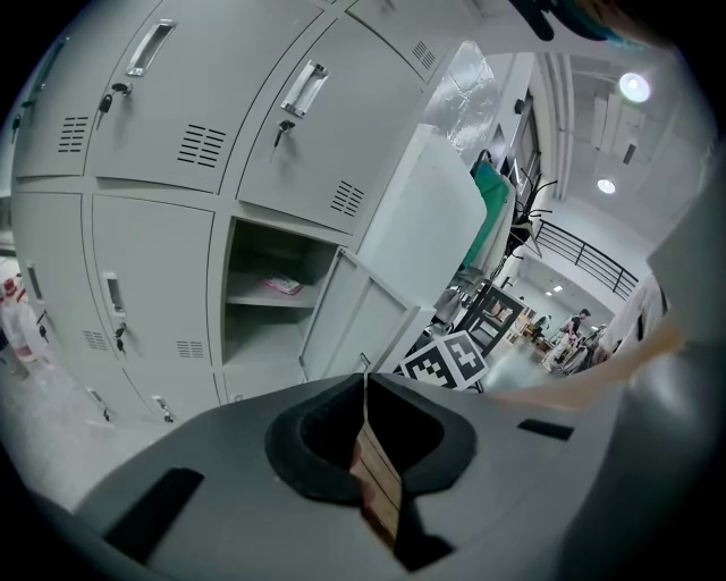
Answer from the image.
(1) Tell me the distance from the viewpoint to pixel (361, 165). No need to be exact.
Solution: 32 cm
(2) how far away is pixel (229, 386) from the open locker located at (273, 301)
No need to be exact.
Solution: 34 cm
(3) pixel (432, 376) or the open locker located at (273, 301) nearer to camera
Solution: pixel (432, 376)
(4) Using depth, how far is pixel (432, 376) from pixel (334, 333)? No need to be exact.
Solution: 29 cm
(5) Distance of pixel (256, 199) from camera < 20 cm?
Solution: no
(6) Guess how far pixel (229, 386) is from the lens. No need to be exact.
Solution: 43 cm
(7) the camera and pixel (334, 333) less than 60 cm apart?
Solution: yes
